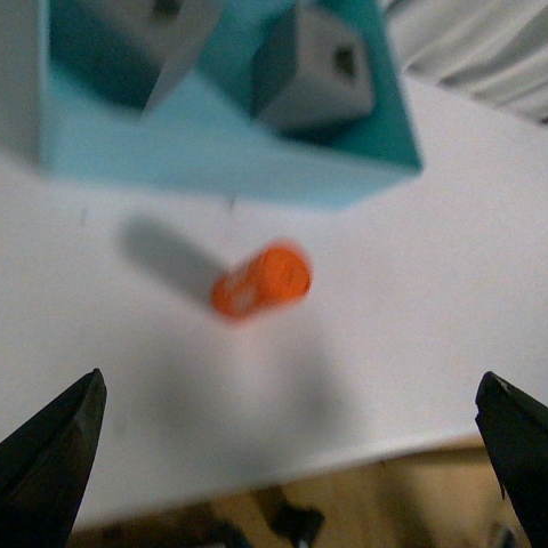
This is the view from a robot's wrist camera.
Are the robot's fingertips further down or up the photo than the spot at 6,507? up
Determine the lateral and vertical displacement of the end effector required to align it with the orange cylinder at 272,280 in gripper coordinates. right: 0.5 inches, down: 3.2 inches
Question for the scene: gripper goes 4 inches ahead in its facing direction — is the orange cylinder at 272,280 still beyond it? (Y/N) Y
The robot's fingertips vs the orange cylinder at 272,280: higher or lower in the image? lower
